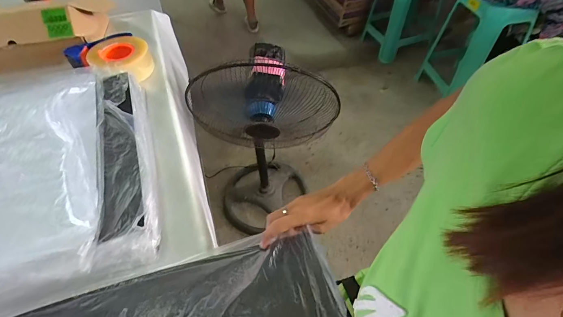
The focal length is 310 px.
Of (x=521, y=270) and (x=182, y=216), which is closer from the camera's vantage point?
(x=521, y=270)

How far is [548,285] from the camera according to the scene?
0.145 m

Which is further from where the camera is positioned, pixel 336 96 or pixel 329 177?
pixel 329 177

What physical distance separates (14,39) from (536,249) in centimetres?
93.9

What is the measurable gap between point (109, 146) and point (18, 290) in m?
0.234

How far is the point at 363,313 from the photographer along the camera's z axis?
0.888 feet

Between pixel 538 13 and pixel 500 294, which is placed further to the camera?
pixel 538 13

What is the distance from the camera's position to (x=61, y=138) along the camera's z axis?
514mm

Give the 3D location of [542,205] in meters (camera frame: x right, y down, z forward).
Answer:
(0.130, 0.023, 0.152)

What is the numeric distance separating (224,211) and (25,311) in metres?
1.107

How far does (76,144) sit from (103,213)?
0.151 meters

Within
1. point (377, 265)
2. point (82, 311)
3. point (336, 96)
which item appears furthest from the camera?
point (336, 96)

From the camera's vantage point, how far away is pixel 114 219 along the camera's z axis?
42.3 centimetres

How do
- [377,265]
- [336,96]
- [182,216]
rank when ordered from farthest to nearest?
[336,96] → [182,216] → [377,265]

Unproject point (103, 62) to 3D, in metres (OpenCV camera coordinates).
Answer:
(-0.374, -0.201, 0.642)

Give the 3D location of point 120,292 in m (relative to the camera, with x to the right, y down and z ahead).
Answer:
(-0.196, 0.163, 0.372)

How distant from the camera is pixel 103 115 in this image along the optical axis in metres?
0.550

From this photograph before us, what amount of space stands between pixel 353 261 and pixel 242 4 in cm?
214.4

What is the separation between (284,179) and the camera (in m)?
1.451

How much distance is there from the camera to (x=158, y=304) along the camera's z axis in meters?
0.363

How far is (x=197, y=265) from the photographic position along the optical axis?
1.335 ft

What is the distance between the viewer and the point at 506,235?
0.158m

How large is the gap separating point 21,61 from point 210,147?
86.8cm
